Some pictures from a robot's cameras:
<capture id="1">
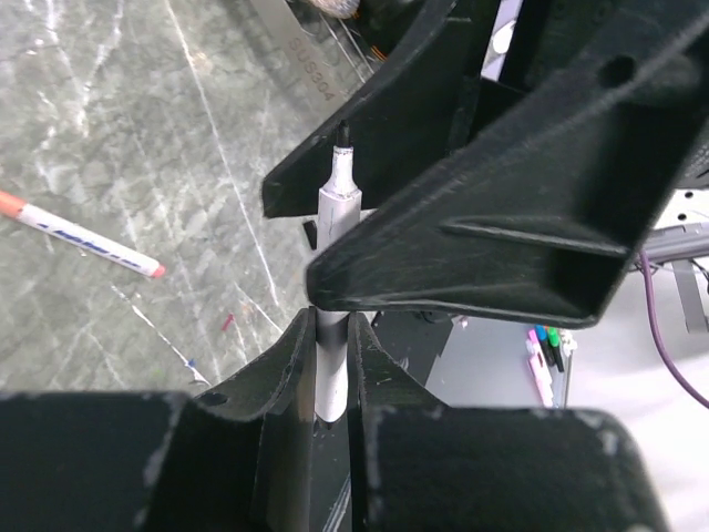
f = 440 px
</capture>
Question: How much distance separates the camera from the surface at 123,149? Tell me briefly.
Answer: Somewhere near 32.2 centimetres.

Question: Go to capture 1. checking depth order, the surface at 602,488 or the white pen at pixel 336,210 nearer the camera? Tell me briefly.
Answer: Looks like the surface at 602,488.

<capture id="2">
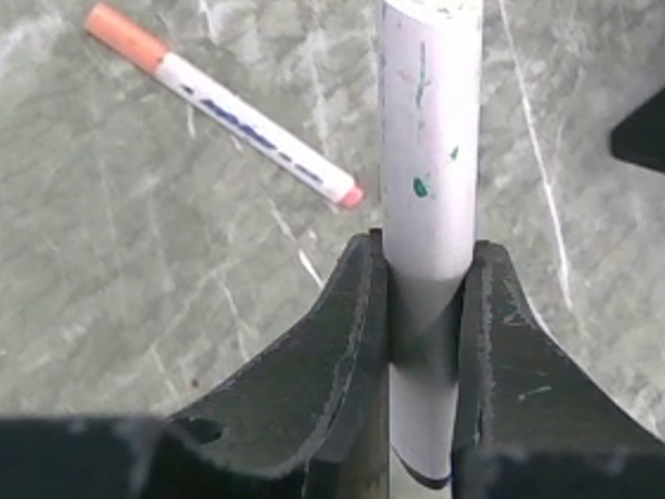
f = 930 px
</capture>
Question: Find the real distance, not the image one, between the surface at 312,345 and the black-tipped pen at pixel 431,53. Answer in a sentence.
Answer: It's about 3.5 centimetres.

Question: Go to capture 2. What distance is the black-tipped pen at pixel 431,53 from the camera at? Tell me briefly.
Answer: Approximately 10.3 centimetres.

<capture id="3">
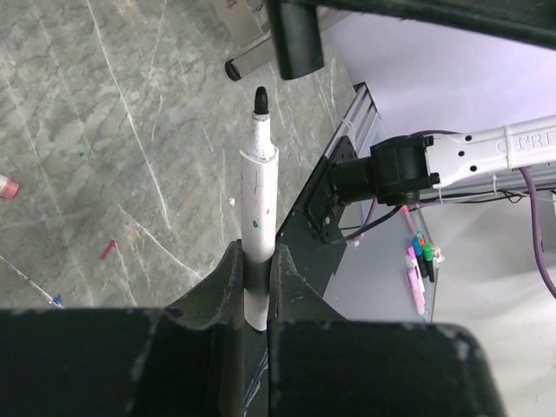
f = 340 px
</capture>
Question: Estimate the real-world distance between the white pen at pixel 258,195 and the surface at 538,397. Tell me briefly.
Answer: Somewhere around 166.5 centimetres.

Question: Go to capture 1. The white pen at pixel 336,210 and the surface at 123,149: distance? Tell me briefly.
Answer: Looks like 27.8 centimetres.

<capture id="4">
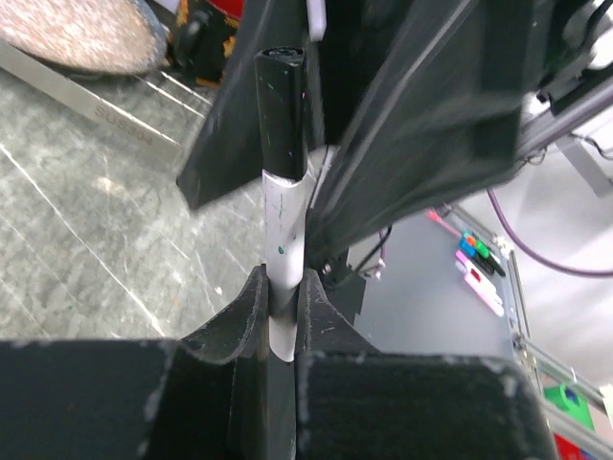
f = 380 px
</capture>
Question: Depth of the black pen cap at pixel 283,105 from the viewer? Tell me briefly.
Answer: 8.8 centimetres, roughly.

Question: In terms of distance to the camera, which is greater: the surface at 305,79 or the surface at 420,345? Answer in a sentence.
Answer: The surface at 420,345 is the more distant one.

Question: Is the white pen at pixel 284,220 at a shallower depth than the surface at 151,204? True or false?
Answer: True.

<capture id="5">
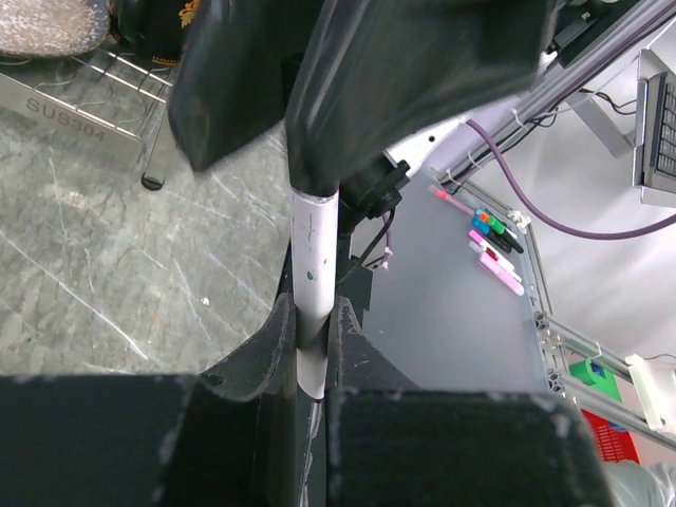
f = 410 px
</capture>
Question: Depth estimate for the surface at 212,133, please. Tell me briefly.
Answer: Around 7.9 centimetres.

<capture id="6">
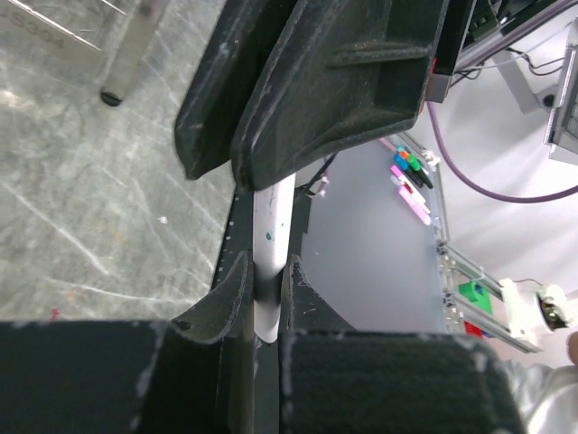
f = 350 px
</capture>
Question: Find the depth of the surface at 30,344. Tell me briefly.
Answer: Somewhere near 3.3 centimetres.

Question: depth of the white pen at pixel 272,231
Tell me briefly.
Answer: Depth: 11.7 centimetres.

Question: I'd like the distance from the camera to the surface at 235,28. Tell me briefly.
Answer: About 8.0 centimetres.

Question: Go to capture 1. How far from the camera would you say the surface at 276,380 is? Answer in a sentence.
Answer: Its depth is about 8.8 centimetres.

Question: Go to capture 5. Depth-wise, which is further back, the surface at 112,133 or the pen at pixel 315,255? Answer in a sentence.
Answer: The surface at 112,133 sits farther back.

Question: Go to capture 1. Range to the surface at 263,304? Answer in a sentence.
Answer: It's 39.0 centimetres away.

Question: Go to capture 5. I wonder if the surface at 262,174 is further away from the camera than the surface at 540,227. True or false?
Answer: False.

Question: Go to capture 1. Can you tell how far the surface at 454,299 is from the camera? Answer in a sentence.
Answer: The depth is 11.5 centimetres.

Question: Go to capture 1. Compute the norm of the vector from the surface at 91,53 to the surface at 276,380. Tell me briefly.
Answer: Best guess: 34.4 centimetres.

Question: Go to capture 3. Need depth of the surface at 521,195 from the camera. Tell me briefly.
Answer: 67.9 centimetres or so.

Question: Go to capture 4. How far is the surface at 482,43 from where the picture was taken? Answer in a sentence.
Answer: I'd say 11.1 centimetres.

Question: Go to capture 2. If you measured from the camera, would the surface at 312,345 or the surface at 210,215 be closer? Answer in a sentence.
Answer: The surface at 312,345 is closest.

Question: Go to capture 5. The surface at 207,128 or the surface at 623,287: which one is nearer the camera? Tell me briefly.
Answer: The surface at 207,128, I think.

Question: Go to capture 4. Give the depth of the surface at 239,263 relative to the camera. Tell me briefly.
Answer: Around 47.4 centimetres.

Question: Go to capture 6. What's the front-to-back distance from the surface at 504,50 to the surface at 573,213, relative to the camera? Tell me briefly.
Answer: Around 53.2 centimetres, I think.

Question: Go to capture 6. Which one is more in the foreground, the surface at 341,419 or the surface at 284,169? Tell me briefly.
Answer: Closer: the surface at 341,419

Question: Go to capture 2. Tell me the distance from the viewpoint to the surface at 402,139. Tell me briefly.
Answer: Depth: 11.4 centimetres.

